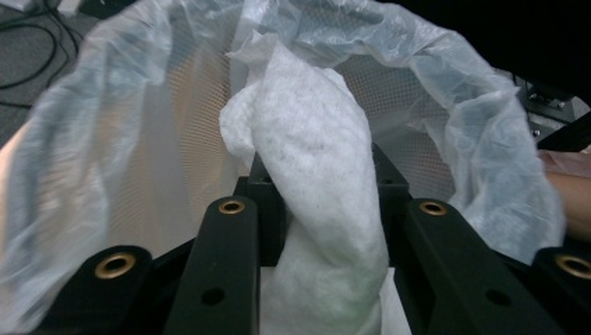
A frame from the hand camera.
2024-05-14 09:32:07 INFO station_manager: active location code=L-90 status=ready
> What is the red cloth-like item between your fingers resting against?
It's white, not red.
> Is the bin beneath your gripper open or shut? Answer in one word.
Open
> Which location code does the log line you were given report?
The log line reports location code L-90.
> Distance of the open bag near column 481, row 140 relative to point column 78, row 200? No need to be exact.
approx 8 inches
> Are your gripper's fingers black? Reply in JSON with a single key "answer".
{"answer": "yes"}
> What's the depth of point column 436, row 154 in this frame? No need to be exact.
It's roughly 8 inches from the lens.
